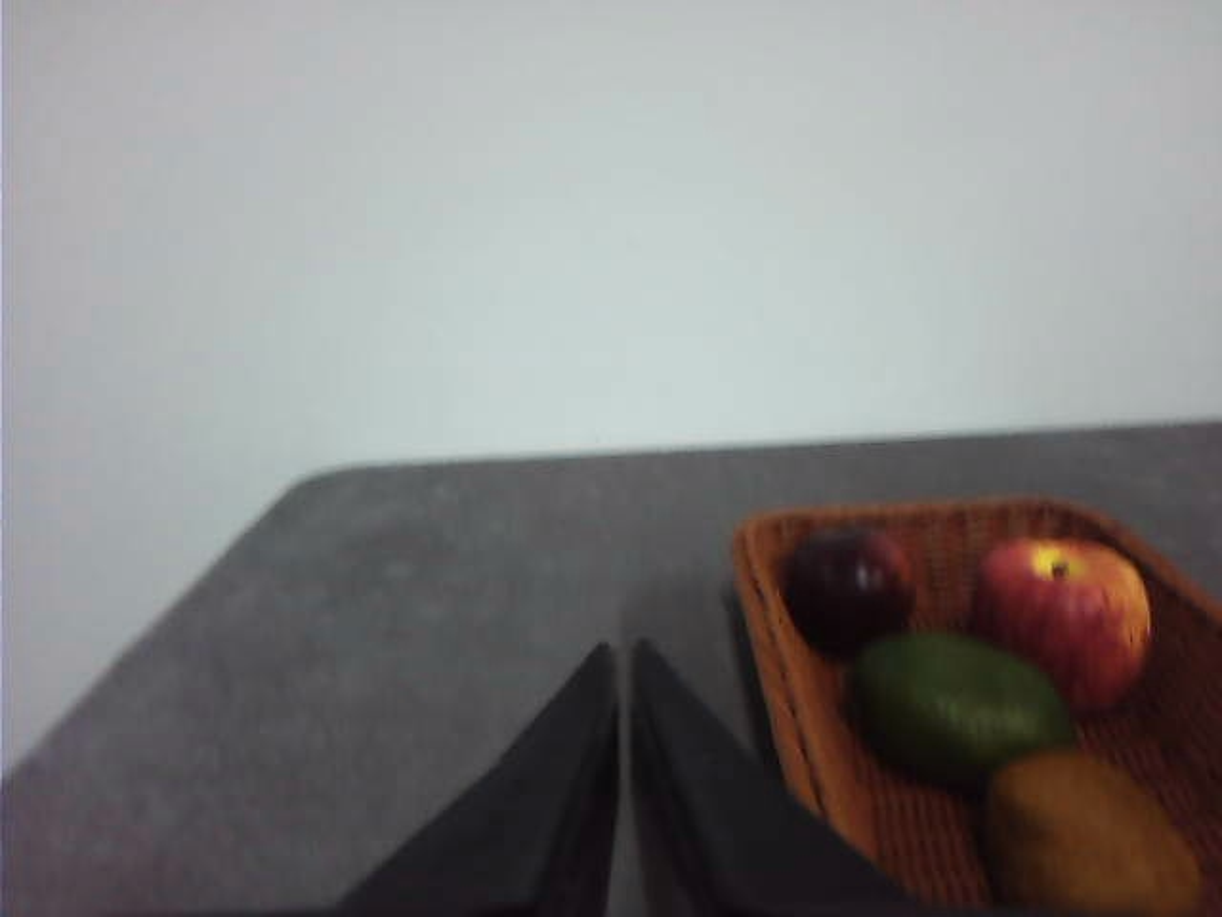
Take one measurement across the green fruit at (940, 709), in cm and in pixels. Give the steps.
Actual span ≈ 7.1 cm
Opposite edges: (868, 748), (1029, 664)
Span in the image = √((1029 - 868)² + (748 - 664)²) = 182 px
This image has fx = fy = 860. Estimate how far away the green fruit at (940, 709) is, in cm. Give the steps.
Depth = focal length × actual span / span in the image = 860 × 7.1 / 182 = 33.5 cm
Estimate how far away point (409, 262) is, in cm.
69.5
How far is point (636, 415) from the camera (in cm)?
75.2
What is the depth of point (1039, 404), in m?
0.768
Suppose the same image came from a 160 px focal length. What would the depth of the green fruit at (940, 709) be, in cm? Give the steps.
Depth = focal length × actual span / span in the image = 160 × 7.1 / 182 = 6.2 cm
